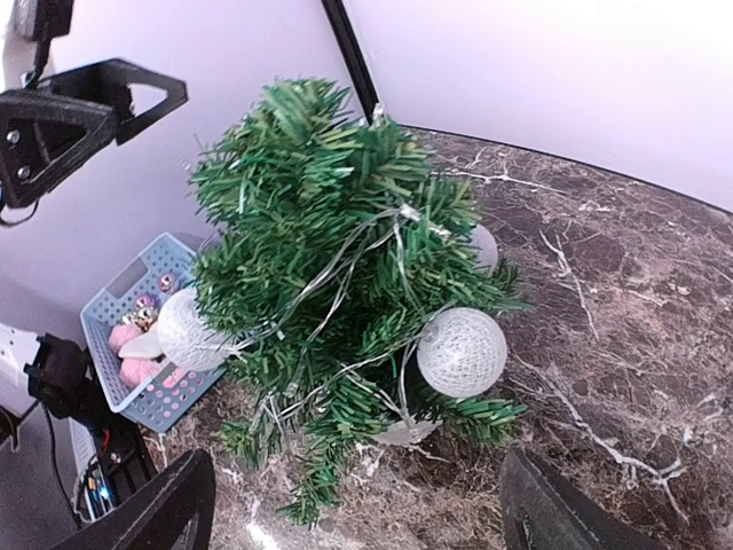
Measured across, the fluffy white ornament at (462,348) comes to 5 cm.
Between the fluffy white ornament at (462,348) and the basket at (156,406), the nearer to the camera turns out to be the fluffy white ornament.
